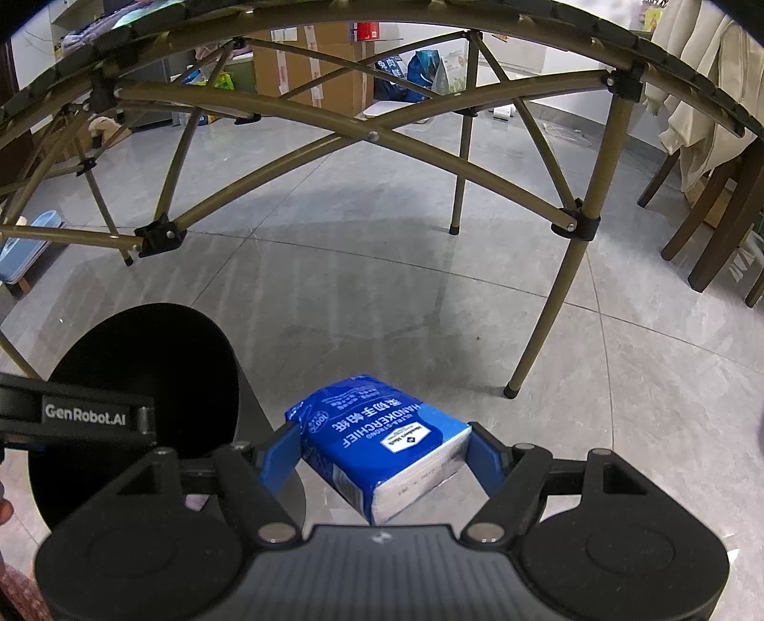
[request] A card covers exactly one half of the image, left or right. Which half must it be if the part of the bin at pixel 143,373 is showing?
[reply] right
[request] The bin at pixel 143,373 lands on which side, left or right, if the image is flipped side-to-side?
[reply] right
